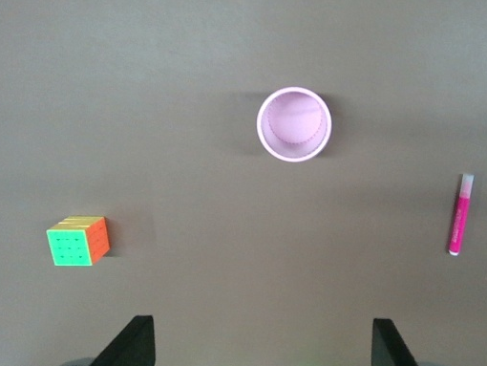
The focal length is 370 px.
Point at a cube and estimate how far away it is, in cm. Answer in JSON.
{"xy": [78, 242], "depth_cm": 54.7}
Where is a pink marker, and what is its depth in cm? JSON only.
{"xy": [462, 205], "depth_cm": 56.5}
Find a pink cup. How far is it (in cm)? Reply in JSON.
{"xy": [295, 122], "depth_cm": 53.5}
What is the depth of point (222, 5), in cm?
49.4
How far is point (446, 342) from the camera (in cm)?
65.1
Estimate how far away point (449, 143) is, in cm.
54.3
